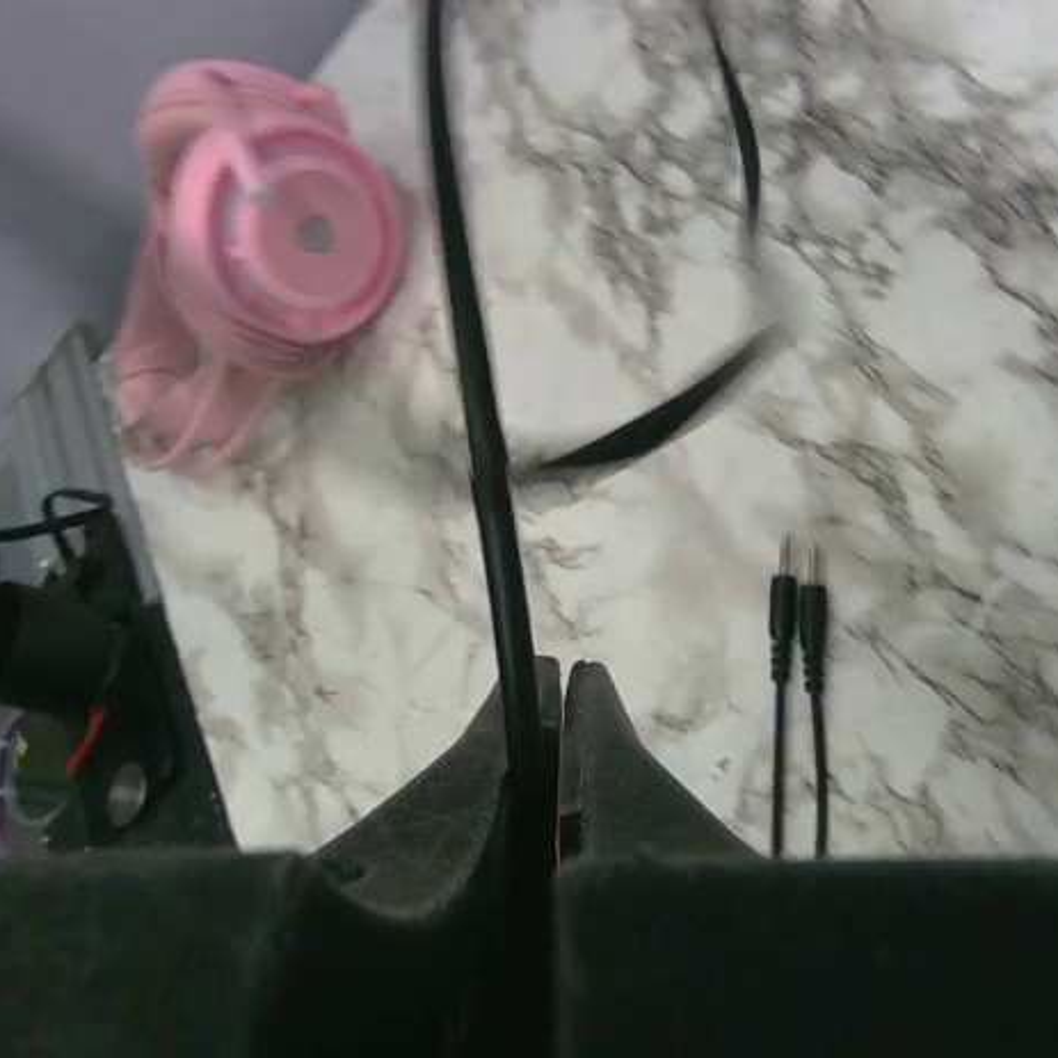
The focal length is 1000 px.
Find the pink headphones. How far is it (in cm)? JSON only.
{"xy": [270, 261], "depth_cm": 43.7}
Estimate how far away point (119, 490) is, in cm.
59.8
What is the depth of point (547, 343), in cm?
42.0
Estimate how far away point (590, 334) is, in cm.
40.7
